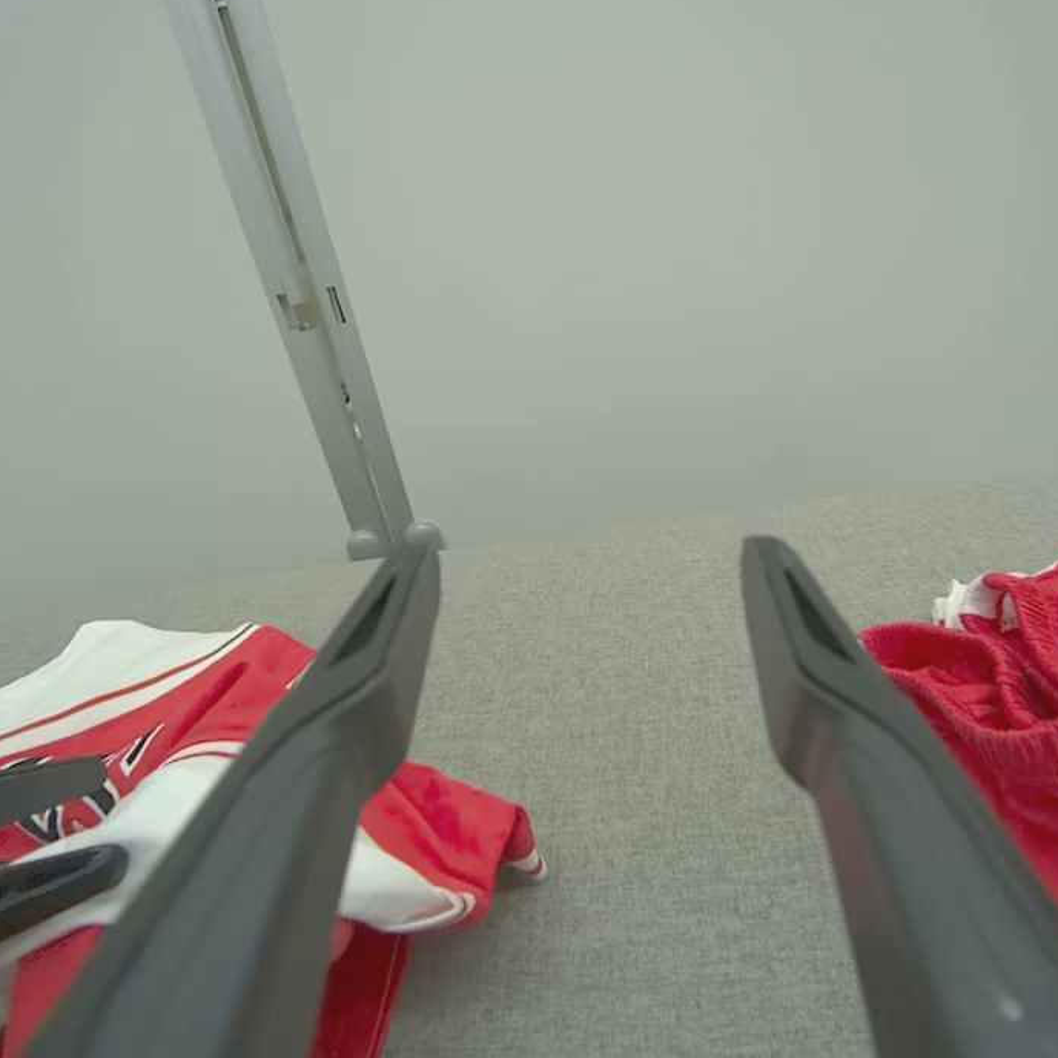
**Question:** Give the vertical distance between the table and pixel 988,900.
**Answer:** 15.5 cm

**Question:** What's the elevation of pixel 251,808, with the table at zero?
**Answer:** 16.7 cm

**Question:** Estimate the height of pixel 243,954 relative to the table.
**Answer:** 16.5 cm

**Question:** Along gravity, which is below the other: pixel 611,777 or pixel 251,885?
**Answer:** Pixel 611,777

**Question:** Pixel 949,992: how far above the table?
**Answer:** 15.3 cm

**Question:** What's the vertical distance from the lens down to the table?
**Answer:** 21.5 cm

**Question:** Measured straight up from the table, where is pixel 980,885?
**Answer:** 15.5 cm

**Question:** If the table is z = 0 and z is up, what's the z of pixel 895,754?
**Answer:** 15.7 cm

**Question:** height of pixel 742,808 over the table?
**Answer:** 0.0 cm

